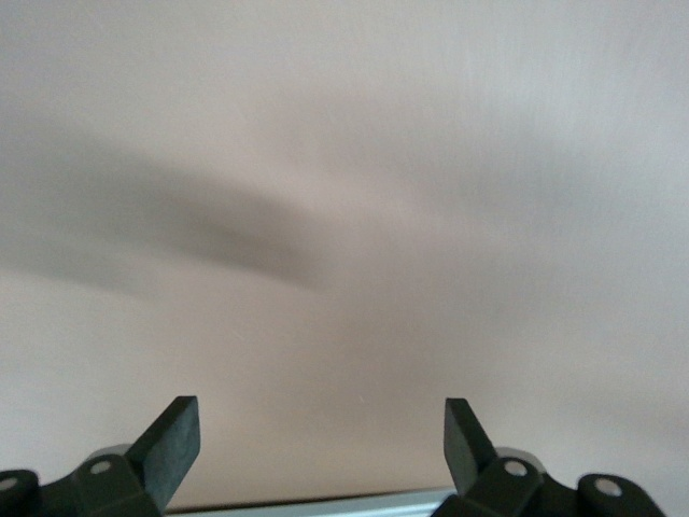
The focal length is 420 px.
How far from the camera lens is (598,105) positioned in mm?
200

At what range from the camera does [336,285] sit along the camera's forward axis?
23.5 cm

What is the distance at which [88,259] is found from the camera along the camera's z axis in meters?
0.21

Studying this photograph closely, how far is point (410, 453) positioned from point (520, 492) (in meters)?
0.25

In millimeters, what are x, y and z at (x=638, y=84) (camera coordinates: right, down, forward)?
(139, -85, 198)

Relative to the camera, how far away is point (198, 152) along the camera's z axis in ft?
0.62

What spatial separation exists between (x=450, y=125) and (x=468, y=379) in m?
0.17

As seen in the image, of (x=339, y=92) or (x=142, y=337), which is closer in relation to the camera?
(x=339, y=92)

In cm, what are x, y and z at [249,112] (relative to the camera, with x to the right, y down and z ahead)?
(-4.3, -6.6, 18.3)

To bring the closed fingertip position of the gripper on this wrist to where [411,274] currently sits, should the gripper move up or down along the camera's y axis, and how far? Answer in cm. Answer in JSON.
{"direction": "up", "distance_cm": 5.6}

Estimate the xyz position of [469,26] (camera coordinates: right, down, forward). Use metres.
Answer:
(0.052, -0.101, 0.176)

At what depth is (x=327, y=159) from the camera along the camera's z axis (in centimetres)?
19.8

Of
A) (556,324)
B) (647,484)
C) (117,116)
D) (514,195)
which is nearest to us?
(117,116)

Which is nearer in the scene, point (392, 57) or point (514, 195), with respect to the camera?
point (392, 57)

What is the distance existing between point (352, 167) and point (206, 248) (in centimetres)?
8.5

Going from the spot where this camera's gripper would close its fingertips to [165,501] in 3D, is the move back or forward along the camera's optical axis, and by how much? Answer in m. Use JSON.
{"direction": "back", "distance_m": 0.043}

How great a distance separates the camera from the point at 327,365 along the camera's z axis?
26.4cm

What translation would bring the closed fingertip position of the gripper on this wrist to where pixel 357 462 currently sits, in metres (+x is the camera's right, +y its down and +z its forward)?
(0.018, 0.092, 0.157)

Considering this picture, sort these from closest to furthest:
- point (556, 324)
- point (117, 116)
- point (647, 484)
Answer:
point (117, 116)
point (556, 324)
point (647, 484)

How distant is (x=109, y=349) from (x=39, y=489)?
0.15 metres

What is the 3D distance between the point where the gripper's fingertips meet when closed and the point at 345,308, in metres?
0.09

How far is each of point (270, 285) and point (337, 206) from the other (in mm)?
59

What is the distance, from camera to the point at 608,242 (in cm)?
24.3

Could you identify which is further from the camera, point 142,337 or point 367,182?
point 142,337

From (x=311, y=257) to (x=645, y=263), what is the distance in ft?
0.67

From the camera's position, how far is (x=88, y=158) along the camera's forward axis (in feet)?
0.60

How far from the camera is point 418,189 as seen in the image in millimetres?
211
